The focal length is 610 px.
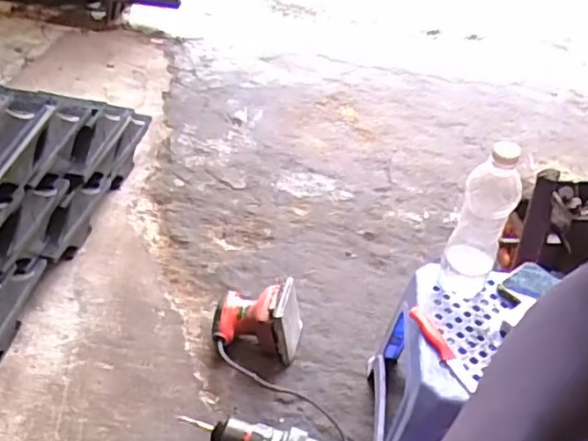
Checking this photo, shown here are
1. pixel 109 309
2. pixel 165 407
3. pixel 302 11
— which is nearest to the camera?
pixel 165 407

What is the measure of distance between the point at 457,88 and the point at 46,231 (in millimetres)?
1381

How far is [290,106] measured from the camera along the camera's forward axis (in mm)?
1776

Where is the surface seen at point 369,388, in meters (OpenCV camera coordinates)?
(0.123, 0.274, 0.997)

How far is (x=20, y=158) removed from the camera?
2.990 ft

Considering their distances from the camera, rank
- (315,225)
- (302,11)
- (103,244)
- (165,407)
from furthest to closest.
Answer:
(302,11) → (315,225) → (103,244) → (165,407)

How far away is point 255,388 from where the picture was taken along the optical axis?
98.0 cm

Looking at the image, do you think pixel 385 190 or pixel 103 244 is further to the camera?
pixel 385 190

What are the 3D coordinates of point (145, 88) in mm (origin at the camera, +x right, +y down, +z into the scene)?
(-420, -373, 1747)

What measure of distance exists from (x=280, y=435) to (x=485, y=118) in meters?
1.507

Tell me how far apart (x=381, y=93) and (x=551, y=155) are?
511 millimetres

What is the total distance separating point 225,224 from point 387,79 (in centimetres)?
82.4

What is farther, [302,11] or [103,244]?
[302,11]

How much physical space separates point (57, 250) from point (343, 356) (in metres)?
0.533

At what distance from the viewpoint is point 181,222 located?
1.283 meters

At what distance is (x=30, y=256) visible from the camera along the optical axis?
3.270 feet

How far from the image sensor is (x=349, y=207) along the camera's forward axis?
4.612 ft

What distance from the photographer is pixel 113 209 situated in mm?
1243

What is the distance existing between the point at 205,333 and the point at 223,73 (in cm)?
114.7

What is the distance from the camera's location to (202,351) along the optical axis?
1019 millimetres

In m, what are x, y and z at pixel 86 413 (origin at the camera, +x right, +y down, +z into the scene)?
(-0.308, 0.287, 0.901)

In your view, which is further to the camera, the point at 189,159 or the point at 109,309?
the point at 189,159

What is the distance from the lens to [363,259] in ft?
4.165
